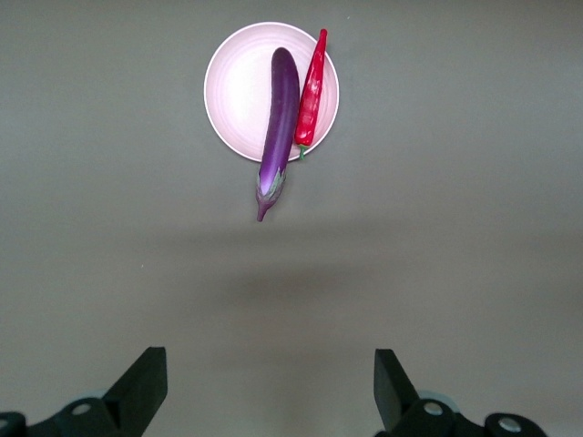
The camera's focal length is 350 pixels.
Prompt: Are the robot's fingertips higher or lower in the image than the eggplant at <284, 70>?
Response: lower

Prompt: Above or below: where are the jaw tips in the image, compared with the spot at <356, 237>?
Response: below

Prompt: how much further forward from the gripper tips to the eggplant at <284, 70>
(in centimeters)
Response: 34.2cm

